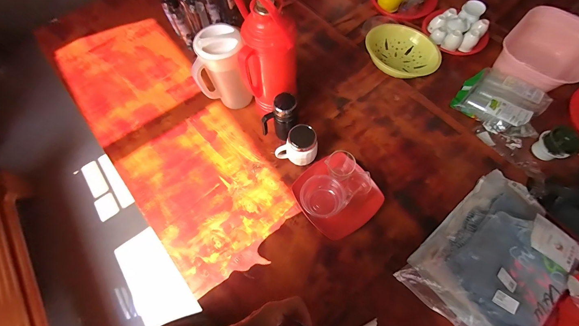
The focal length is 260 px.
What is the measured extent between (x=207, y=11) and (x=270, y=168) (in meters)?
0.613

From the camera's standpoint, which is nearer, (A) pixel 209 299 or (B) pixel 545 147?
(A) pixel 209 299

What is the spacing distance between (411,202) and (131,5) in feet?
4.295

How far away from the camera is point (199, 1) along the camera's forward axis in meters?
0.865

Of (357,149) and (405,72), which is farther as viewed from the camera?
(405,72)

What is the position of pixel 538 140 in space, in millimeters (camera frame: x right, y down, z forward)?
(725, -66, 752)

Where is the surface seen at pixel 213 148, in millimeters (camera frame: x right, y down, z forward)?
(-236, -44, 788)

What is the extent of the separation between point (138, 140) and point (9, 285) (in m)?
0.882

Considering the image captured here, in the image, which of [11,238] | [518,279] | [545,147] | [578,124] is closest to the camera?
[518,279]

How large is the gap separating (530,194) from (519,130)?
7.91 inches

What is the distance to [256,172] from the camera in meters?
0.755

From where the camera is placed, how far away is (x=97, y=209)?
123.6 cm

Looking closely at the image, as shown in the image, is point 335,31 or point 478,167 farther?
point 335,31

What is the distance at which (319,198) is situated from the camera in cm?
73.1

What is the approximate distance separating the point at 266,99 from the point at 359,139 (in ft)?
1.020

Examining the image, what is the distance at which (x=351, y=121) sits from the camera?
82.0cm

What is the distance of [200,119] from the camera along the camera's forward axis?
83.2cm

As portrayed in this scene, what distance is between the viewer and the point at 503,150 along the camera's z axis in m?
0.777

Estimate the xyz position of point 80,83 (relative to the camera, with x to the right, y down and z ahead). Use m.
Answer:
(-0.745, -0.283, 0.899)

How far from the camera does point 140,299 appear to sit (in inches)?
45.53

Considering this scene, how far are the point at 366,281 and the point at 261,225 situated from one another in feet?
0.983

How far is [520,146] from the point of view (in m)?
0.759

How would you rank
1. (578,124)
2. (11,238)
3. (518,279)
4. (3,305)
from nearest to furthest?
1. (518,279)
2. (578,124)
3. (3,305)
4. (11,238)
